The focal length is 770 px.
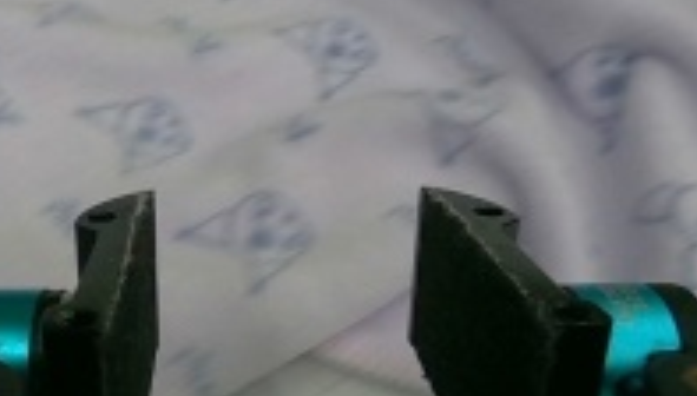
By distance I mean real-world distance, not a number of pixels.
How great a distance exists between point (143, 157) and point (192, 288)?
41mm

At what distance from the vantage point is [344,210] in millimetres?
195

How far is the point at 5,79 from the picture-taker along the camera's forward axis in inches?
8.27

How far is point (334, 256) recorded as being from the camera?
0.187 m

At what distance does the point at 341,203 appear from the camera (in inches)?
7.71

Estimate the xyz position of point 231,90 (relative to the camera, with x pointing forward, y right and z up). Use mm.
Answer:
(214, -33, 30)

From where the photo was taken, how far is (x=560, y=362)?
7.7 centimetres

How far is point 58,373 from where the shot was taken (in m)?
0.069

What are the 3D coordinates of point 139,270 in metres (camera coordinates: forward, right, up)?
(0.089, -0.025, -0.009)

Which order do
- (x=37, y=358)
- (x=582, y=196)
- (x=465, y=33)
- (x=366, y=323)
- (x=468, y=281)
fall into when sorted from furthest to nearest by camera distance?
(x=465, y=33)
(x=582, y=196)
(x=366, y=323)
(x=468, y=281)
(x=37, y=358)

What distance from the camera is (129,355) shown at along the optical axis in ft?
0.262

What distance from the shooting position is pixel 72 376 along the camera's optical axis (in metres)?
0.069

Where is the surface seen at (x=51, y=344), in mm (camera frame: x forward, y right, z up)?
(69, -28, -14)

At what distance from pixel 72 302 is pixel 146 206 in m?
0.031

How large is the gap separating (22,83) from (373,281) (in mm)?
114

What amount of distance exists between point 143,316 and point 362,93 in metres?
0.135

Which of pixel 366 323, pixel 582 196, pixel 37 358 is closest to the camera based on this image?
pixel 37 358

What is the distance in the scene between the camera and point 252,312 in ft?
0.579

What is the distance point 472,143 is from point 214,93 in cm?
7.0

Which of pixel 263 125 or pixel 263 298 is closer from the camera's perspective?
pixel 263 298

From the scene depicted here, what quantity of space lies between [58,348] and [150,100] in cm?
14.9

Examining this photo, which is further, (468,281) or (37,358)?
(468,281)
